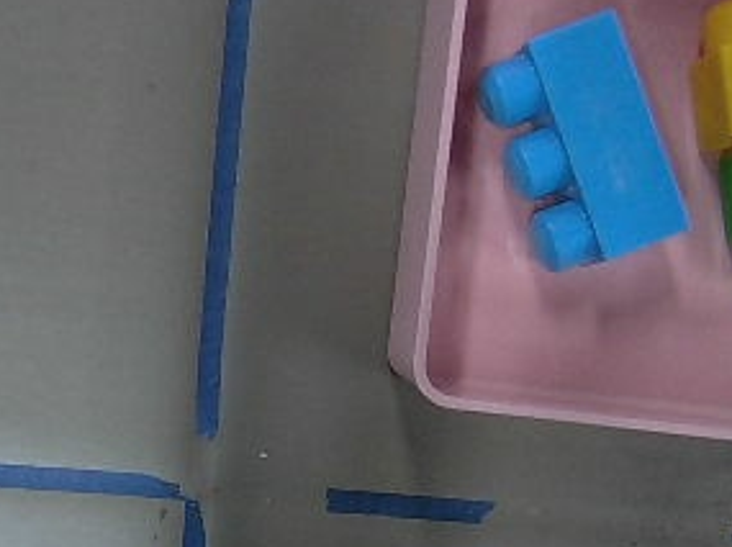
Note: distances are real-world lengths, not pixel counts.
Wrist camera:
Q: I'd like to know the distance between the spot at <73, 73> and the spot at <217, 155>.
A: About 7.0cm
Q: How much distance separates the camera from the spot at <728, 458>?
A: About 54.3cm
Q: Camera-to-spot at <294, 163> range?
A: About 51.9cm
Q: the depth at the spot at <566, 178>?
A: About 51.2cm
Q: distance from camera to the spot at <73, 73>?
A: About 50.5cm
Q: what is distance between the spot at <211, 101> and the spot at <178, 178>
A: About 3.6cm
